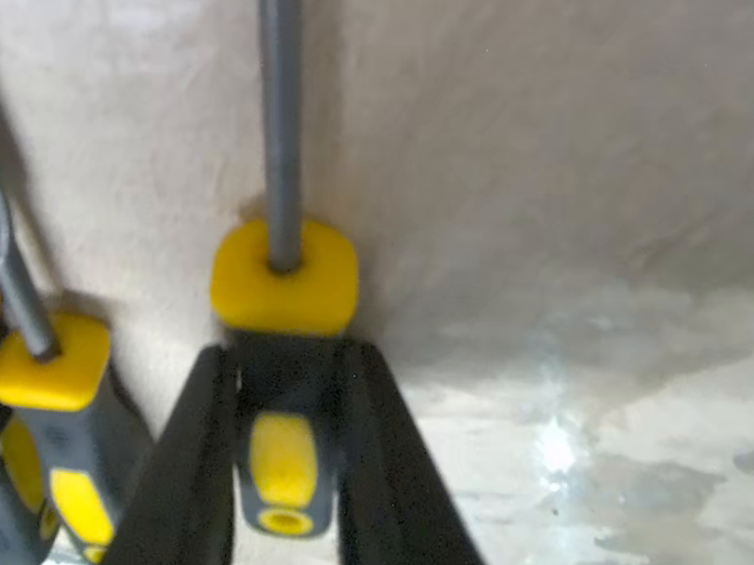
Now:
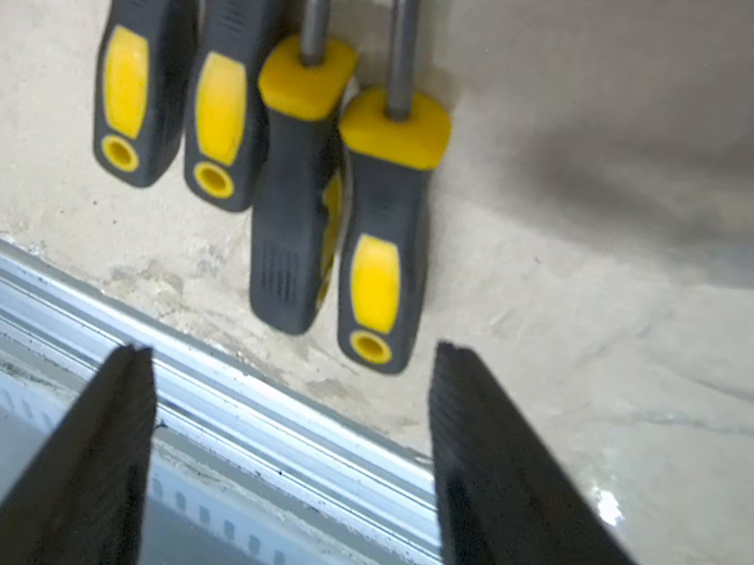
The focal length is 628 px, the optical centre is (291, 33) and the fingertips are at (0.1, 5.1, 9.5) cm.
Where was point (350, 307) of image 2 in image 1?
[72, 530]
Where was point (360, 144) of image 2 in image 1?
[10, 397]
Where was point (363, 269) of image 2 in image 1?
[66, 498]
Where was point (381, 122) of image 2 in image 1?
[28, 368]
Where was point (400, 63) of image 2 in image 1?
[25, 313]
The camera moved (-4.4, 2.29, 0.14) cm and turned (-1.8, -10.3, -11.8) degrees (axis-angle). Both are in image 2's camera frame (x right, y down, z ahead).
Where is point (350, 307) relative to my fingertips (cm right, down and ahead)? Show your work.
In image 1: (72, 530)
Lens distortion: small
Corrected for the turn = (72, 530) rotated by (1.8, 10.3, 11.8) degrees = (109, 433)
Shift in x = 109 - 350 = -241 px
Pixels from centre = 109 - 291 = -182 px
Depth = (focal length × move right - pixels from centre × move ahead) / shift = (628 × (-4.4) - (-182) × 0.14) / (-241) = (-2763.2 - (-25.48)) / (-241) = -2737.72 / (-241) = 11.4 cm
Right of the camera ≈ 1.1 cm
Down from the camera ≈ 4.6 cm
Offset = (right, down, depth) - fingertips = (1.1, 4.6, 11.4) - (0.1, 5.1, 9.5) = (1.0, -0.5, 1.9) cm
Would the fingertips close on that exact spot? no
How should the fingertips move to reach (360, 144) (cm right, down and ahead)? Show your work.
In image 1: (10, 397)
Lens distortion: small
Corrected for the turn = (10, 397) rotated by (1.8, 10.3, 11.8) degrees = (80, 299)
Shift in x = 80 - 360 = -280 px
Pixels from centre = 80 - 291 = -211 px
Depth = (focal length × move right - pixels from centre × move ahead) / shift = (628 × (-4.4) - (-211) × 0.14) / (-280) = (-2763.2 - (-29.54)) / (-280) = -2733.66 / (-280) = 9.8 cm
Right of the camera = (x - centre x) × depth / focal length = (360 - 291) × 9.8 / 628 = 1.1 cm
Down from the camera = (y - centre y) × depth / focal length = (144 - 33) × 9.8 / 628 = 1.7 cm
Offset = (right, down, depth) - fingertips = (1.1, 1.7, 9.8) - (0.1, 5.1, 9.5) = (1.0, -3.4, 0.3) cm
Would the fingertips close on that exact spot? no
